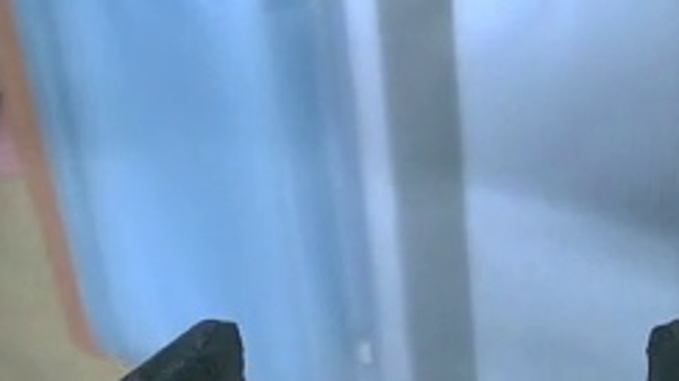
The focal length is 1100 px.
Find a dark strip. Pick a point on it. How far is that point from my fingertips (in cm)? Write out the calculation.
Where the fingertips would meet: pixel (444, 345), depth ≈ 15.0 cm
Dark strip: pixel (418, 48), depth ≈ 17.3 cm
Ahead = object depth − fingertip depth = 17.3 − 15.0 = 2.3 cm
Right of the fingertips ≈ -0.4 cm
Down from the fingertips ≈ -4.4 cm
Distance = √(ahead² + right² + down²) = √(2.3² + (-0.4)² + (-4.4)²) = 5.0 cm
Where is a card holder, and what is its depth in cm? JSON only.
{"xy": [429, 146], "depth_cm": 17.9}
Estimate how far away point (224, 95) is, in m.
0.19
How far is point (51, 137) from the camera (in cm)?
22.0
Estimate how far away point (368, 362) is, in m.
0.21
